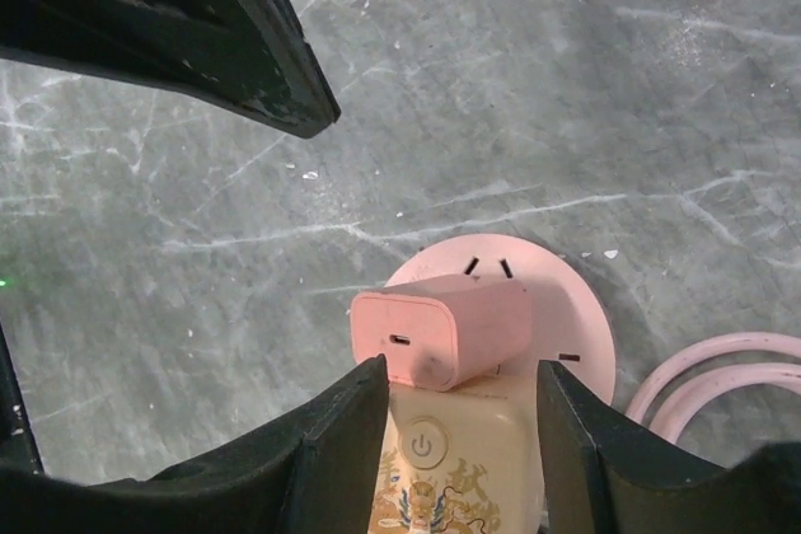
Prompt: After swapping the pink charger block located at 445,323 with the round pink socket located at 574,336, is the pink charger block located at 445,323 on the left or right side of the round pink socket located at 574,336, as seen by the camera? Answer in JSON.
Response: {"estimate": "right"}

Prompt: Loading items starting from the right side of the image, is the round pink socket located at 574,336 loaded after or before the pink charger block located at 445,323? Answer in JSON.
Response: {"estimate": "before"}

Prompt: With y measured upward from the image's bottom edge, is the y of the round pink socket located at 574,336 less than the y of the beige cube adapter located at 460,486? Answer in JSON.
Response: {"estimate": "no"}

